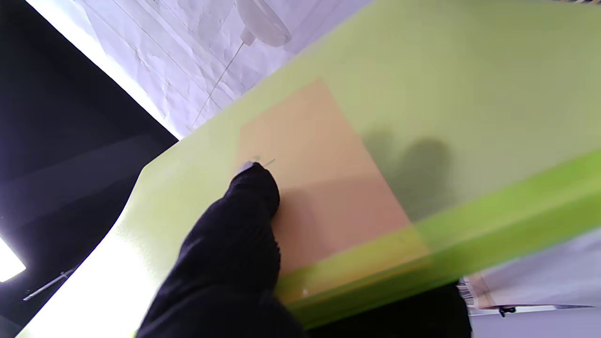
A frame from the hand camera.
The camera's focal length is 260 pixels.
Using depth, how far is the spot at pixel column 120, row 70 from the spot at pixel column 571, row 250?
I'd say 1240 mm.
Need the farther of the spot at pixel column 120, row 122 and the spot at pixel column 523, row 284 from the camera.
The spot at pixel column 120, row 122, by depth.
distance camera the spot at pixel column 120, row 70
Somewhere near 761 mm.
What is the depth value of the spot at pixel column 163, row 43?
Close to 653 mm.
